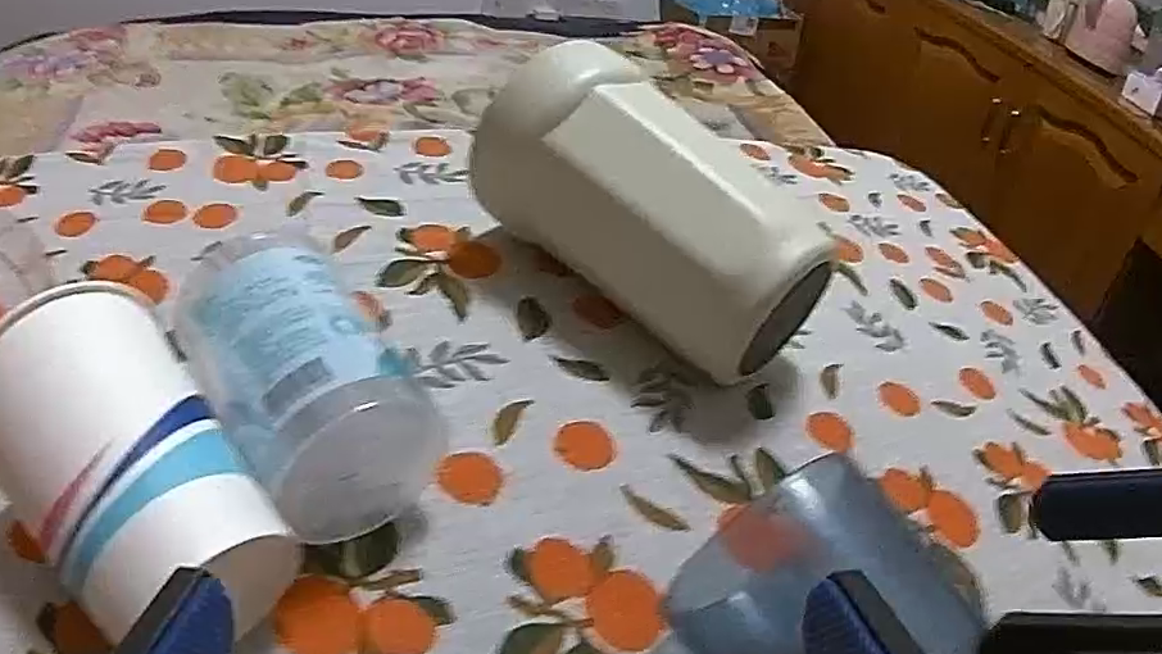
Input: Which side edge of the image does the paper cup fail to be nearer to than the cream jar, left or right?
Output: right
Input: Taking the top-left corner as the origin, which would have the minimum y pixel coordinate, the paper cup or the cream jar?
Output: the cream jar
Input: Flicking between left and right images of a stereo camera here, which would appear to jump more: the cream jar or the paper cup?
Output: the paper cup
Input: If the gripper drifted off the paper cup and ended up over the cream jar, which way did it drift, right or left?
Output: right
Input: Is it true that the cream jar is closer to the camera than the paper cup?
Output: no
